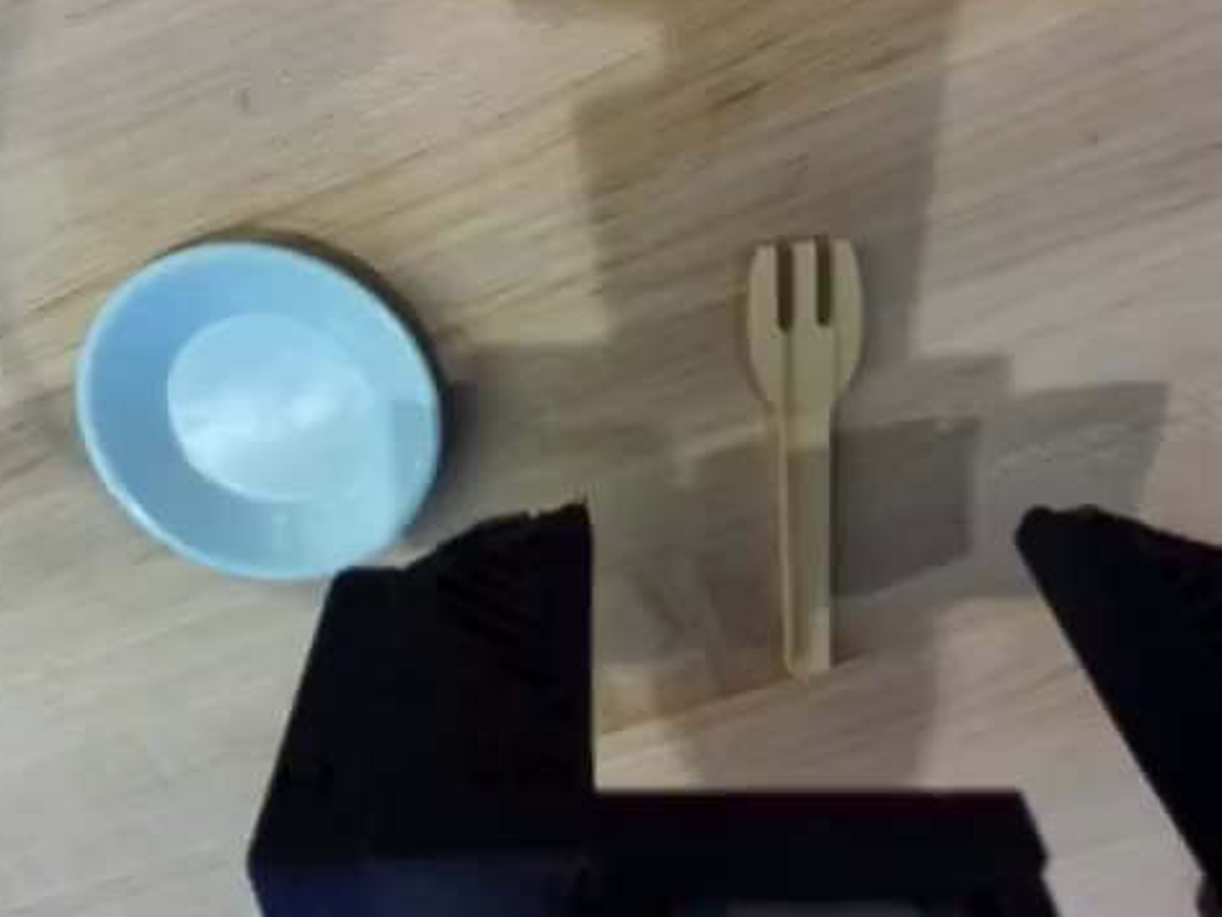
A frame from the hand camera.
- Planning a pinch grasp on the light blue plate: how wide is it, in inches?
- About 3.1 inches, judging by the image.
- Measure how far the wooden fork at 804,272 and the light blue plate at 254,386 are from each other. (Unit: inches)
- approx 4.9 inches
